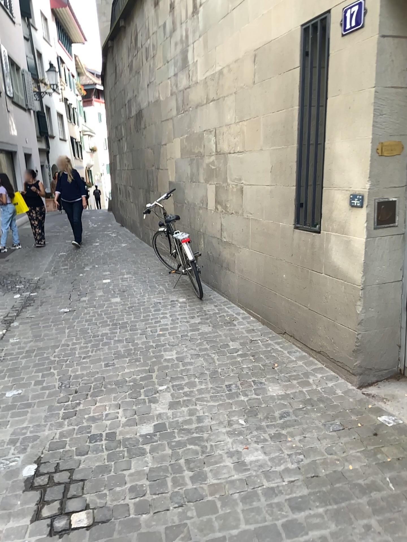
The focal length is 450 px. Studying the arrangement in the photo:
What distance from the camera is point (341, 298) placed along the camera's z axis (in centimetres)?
301

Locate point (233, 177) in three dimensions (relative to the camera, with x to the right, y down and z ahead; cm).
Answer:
(30, -85, 440)

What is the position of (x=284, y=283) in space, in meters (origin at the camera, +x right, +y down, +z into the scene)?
(0.67, 0.15, 3.69)

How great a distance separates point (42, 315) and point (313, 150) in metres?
3.18

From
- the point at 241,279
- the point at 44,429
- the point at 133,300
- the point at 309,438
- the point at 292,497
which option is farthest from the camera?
the point at 133,300

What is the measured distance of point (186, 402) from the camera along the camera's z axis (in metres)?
2.86

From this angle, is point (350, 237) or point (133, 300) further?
point (133, 300)

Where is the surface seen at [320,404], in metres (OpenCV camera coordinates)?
(0.71, 0.84, 2.72)

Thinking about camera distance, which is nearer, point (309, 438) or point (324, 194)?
point (309, 438)

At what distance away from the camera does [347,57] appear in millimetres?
2689

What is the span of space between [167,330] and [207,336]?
415 mm

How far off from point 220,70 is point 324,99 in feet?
5.71

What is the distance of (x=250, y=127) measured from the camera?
12.9ft

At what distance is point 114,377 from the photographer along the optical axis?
3281mm

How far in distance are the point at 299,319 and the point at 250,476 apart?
1.57m

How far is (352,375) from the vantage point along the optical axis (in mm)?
2957

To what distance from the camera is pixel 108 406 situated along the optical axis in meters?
2.89

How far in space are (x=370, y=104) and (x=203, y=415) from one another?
2.08m

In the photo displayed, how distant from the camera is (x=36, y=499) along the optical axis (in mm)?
2131

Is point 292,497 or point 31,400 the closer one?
point 292,497

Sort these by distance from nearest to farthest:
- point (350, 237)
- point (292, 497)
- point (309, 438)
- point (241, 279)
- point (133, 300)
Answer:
point (292, 497)
point (309, 438)
point (350, 237)
point (241, 279)
point (133, 300)

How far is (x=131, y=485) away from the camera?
218cm

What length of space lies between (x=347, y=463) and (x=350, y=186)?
1597 millimetres
